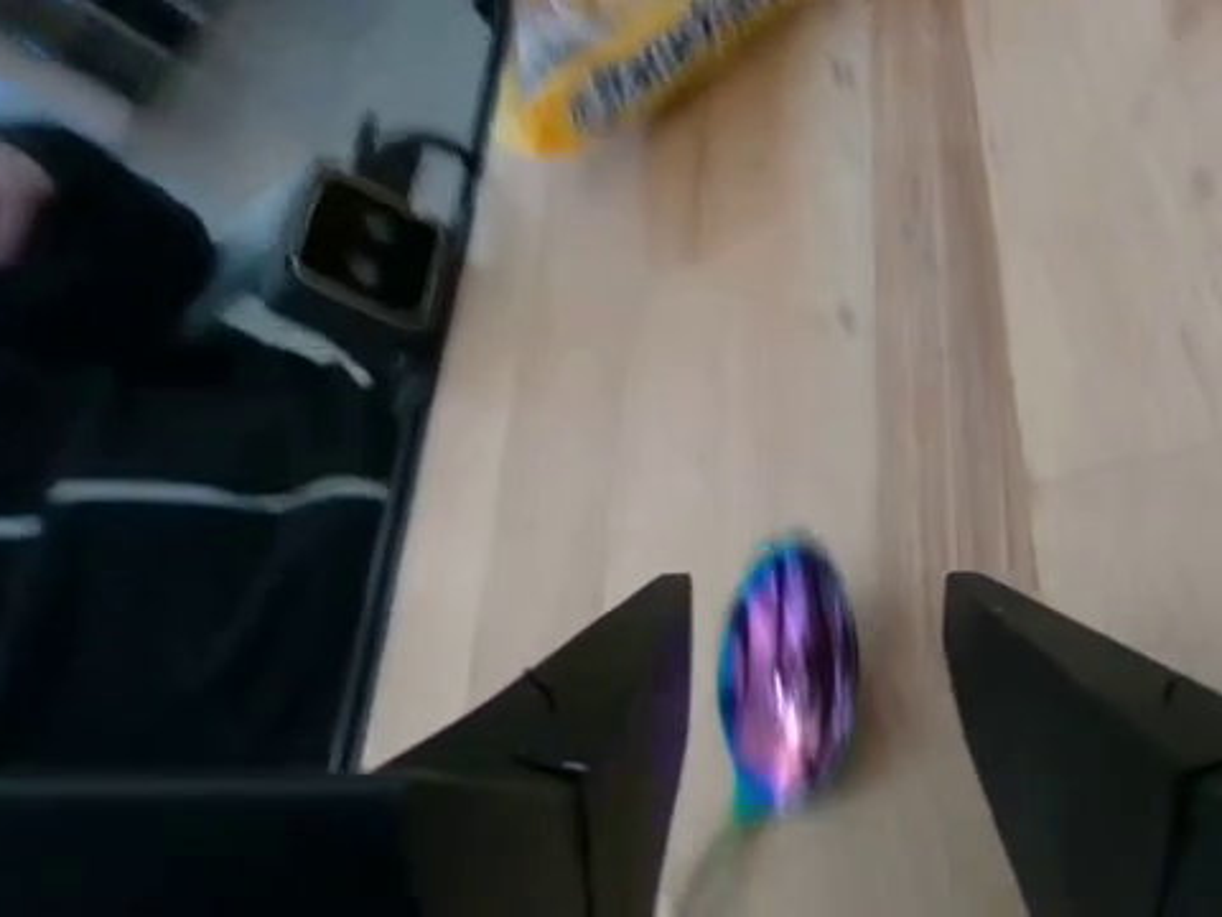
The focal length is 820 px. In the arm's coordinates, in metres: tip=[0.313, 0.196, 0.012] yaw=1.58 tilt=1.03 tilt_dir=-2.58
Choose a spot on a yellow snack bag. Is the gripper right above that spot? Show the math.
Yellow snack bag: pixel (607, 64)
Going straight down, the gripper lands at: (865, 618)
Offset right in the picture ~ -0.053 m
Offset up in the picture ~ 0.145 m
Picture right, in the arm's axes = (cos(yaw), sin(yaw)) = (cos(1.58), sin(1.58)) = (-0.009, 1.000)
Picture up, in the arm's axes = (-sin(yaw), cos(yaw)) = (-1.000, -0.009)
Move = offset right * picture right + offset up * picture up = -0.053 * (-0.009, 1.000) + 0.145 * (-1.000, -0.009) = (-0.145, -0.054) m
Goal = tip + move = (0.313, 0.196) + (-0.145, -0.054) = (0.168, 0.142) m
Distance to move = sqrt((-0.145)**2 + (-0.054)**2) = 0.155 m
Lined up (within 0.02 m)? 0.155 >= 0.02, so no
